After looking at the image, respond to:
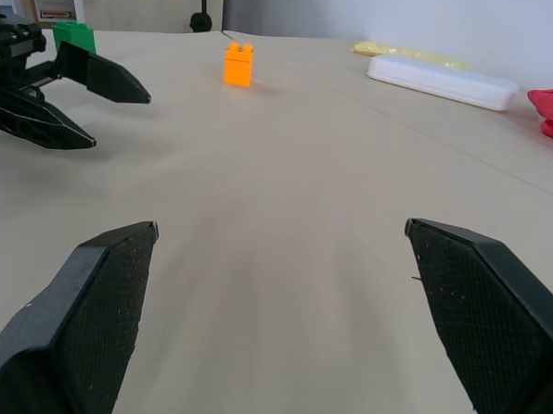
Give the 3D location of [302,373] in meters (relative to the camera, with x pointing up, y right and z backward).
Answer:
(-0.059, 0.009, -0.130)

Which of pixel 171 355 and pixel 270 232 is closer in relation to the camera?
pixel 171 355

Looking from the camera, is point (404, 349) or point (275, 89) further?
point (275, 89)

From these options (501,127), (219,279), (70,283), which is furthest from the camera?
(501,127)

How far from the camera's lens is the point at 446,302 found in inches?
3.30

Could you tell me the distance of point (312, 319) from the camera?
5.93 inches

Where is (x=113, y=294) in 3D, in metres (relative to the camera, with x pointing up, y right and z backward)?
(-0.018, -0.033, -0.073)

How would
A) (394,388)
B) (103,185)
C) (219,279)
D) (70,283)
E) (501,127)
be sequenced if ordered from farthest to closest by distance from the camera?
(501,127) > (103,185) > (219,279) > (394,388) > (70,283)

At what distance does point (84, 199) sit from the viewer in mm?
201

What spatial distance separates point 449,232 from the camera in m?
0.09

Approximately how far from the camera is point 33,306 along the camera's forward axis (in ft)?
0.20

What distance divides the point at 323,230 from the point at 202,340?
0.311 ft

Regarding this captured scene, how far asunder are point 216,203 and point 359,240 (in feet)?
0.27

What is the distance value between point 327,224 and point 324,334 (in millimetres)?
78

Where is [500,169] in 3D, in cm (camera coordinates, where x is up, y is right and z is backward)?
(3.2, 18.8, -31.1)

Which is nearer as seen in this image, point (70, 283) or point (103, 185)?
point (70, 283)

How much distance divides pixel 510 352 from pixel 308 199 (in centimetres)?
17.1

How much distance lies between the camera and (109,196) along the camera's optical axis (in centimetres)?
20.6

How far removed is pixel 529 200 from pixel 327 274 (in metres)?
0.19

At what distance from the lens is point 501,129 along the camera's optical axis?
41.1cm

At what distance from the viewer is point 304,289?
0.538 ft

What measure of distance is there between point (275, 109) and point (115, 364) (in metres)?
0.33

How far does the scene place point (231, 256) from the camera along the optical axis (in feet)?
0.58
